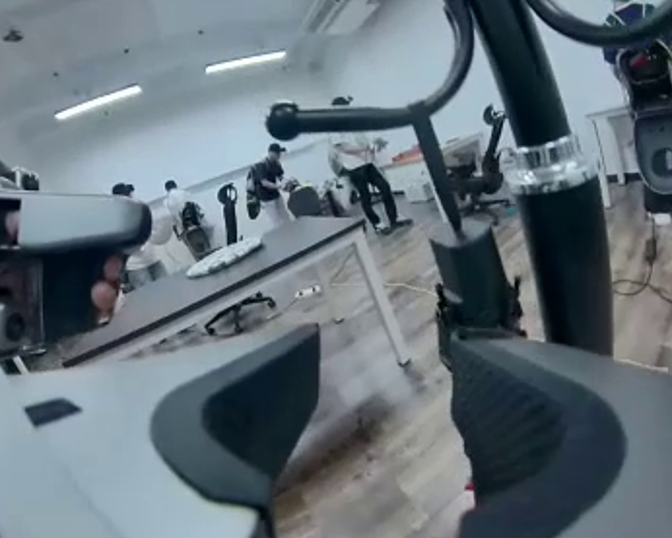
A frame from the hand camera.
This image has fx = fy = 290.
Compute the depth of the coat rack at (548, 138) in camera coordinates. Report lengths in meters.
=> about 0.11 meters
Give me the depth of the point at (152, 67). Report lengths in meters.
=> about 3.46 meters
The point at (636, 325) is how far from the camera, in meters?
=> about 0.88 meters
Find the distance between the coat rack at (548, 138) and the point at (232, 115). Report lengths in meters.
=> about 5.53 meters
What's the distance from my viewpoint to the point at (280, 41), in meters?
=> about 4.12 meters
